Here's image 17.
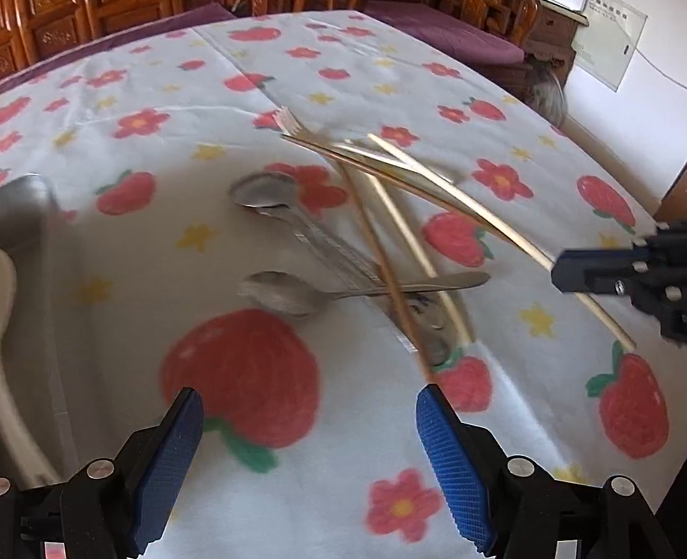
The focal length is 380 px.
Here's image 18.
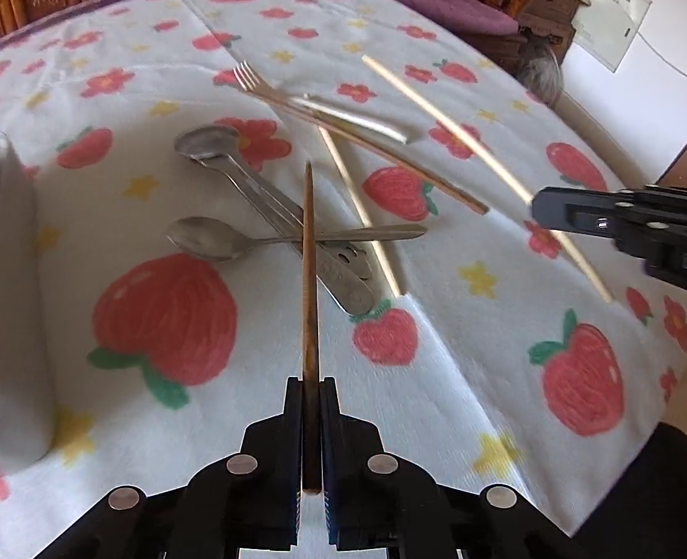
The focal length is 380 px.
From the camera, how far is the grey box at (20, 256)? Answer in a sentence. The depth is 150 mm.
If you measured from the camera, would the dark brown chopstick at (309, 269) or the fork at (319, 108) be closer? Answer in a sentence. I'd say the dark brown chopstick.
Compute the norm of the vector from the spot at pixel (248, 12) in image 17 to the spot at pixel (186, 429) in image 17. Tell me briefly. approx 1119 mm
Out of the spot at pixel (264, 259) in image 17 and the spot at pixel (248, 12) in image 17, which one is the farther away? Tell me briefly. the spot at pixel (248, 12) in image 17
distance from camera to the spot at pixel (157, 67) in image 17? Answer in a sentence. I'd estimate 386 mm.
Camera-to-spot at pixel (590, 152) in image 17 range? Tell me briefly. Roughly 1442 mm from the viewpoint.
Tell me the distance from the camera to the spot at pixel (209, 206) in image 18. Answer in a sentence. It's 216 mm away.
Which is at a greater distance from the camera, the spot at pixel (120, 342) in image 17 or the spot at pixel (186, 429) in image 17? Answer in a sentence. The more distant is the spot at pixel (120, 342) in image 17.
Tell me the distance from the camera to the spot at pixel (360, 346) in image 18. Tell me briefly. Somewhere near 186 mm.
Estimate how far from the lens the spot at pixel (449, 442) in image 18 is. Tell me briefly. About 168 mm from the camera.
